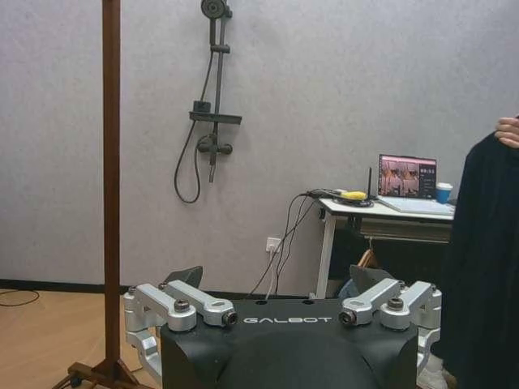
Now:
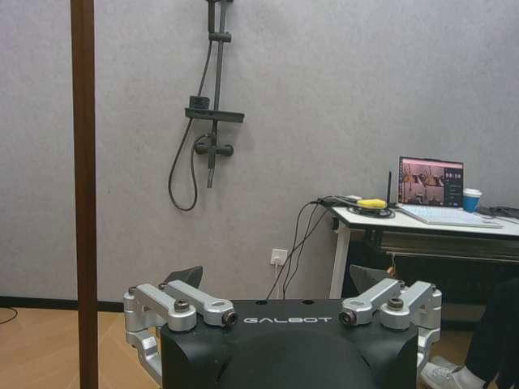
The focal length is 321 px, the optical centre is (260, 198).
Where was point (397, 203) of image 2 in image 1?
[377, 195]
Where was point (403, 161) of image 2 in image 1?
[382, 158]
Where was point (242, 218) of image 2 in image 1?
[240, 210]
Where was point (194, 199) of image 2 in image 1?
[197, 193]
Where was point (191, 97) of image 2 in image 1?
[195, 102]
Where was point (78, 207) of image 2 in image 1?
[106, 195]
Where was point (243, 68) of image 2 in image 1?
[241, 76]
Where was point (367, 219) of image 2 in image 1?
[350, 208]
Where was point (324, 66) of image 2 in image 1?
[313, 73]
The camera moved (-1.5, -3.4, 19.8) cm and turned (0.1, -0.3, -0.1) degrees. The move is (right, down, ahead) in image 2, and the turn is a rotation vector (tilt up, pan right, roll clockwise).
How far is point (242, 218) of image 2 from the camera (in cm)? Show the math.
In image 1: (240, 210)
Lens distortion: small
With the camera's turn undone = (240, 210) rotated by (-0.1, 0.3, 0.1) degrees = (242, 211)
Disparity in y = 211 - 218 = -7 px, too small to triangulate
Depth by eye: about 170.8 cm
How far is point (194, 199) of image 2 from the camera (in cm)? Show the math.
In image 1: (197, 193)
Lens distortion: small
With the camera's turn undone = (197, 193) rotated by (-0.1, 0.3, 0.1) degrees = (199, 193)
Disparity in y = 193 - 199 = -6 px, too small to triangulate
Depth by eye: about 167.4 cm
